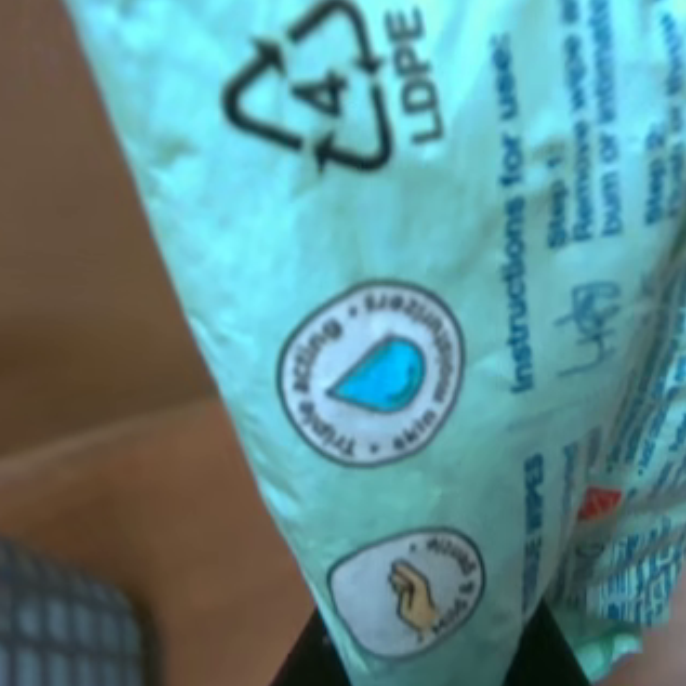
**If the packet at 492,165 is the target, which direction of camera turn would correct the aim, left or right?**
Right.

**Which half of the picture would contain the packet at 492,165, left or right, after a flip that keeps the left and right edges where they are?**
Right.

